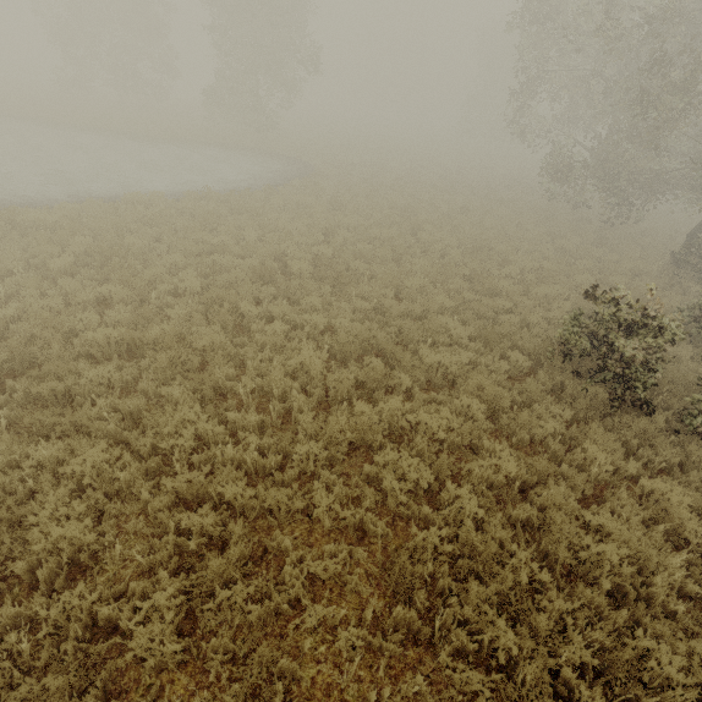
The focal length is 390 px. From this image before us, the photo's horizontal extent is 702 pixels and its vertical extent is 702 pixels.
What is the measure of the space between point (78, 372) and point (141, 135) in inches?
1100

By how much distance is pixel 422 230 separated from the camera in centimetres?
1616

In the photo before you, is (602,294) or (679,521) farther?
(602,294)

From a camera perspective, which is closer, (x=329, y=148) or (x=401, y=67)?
(x=329, y=148)

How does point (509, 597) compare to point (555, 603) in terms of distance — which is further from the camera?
point (509, 597)

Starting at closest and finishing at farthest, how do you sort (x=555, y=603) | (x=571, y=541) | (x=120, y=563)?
(x=555, y=603), (x=120, y=563), (x=571, y=541)

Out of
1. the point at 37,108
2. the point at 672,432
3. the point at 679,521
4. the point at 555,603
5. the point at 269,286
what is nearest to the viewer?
the point at 555,603

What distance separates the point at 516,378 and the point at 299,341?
4961 millimetres

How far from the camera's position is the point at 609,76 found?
17.5 m

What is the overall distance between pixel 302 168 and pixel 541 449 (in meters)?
24.3

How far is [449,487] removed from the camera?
5419 millimetres

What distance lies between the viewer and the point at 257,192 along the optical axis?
17.3 metres

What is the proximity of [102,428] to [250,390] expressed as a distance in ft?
7.35

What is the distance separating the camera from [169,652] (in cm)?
367

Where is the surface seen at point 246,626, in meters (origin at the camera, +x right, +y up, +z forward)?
(-1.12, -2.97, 4.25)

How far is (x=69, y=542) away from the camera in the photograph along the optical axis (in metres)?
4.46

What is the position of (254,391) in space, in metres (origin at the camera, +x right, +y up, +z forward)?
(-1.78, -0.76, 7.34)

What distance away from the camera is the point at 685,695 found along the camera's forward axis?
12.3 feet

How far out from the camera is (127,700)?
3.67 metres

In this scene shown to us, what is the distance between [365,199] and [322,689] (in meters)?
19.9

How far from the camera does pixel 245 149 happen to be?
28.6 meters
